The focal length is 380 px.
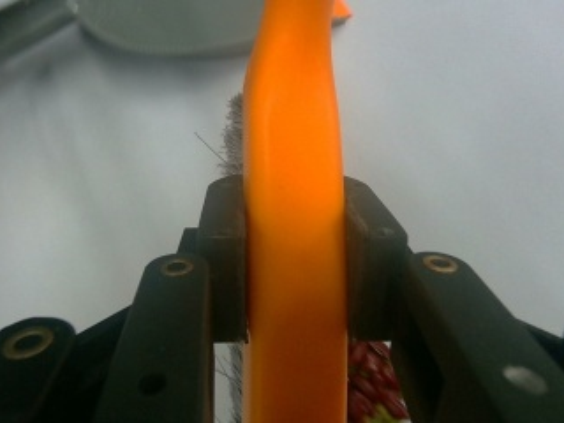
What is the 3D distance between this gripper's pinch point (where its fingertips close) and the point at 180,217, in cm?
11.8

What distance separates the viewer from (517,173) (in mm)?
207

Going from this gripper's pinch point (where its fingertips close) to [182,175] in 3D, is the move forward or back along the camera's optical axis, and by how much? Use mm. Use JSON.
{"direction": "forward", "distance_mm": 109}

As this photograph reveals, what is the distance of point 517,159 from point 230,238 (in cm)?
19.3

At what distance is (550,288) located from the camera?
0.629 ft

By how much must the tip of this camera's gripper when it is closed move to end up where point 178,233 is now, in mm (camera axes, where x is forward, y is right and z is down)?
(100, -59, 6)

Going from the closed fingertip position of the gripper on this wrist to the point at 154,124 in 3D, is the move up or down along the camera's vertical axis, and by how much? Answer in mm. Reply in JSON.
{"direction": "up", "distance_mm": 60}

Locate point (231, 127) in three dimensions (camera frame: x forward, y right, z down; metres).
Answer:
(0.227, -0.030, -0.050)

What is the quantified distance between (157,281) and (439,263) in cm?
5.3

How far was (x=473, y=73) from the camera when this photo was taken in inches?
8.82

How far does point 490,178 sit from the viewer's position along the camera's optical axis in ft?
0.681

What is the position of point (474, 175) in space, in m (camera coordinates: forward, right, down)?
(0.209, 0.101, -0.019)

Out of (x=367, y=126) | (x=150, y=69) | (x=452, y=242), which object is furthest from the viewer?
(x=150, y=69)

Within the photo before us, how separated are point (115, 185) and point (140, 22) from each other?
0.116 m

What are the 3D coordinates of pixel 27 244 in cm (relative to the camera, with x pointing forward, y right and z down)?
(21.7, -15.2, 1.9)

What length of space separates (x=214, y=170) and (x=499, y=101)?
0.164m

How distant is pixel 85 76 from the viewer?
0.246 m

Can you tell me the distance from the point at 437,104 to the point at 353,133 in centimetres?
5.0

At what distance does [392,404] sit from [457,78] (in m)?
0.178

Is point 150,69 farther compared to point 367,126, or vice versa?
point 150,69

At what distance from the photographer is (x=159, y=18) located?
0.250 metres

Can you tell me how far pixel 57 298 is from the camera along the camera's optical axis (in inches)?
8.16

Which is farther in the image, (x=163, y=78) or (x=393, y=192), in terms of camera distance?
(x=163, y=78)

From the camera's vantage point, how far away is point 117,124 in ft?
0.769

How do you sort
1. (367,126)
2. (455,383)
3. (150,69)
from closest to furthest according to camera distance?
(455,383)
(367,126)
(150,69)

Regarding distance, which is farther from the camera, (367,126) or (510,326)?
(367,126)

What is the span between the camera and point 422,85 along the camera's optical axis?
225mm
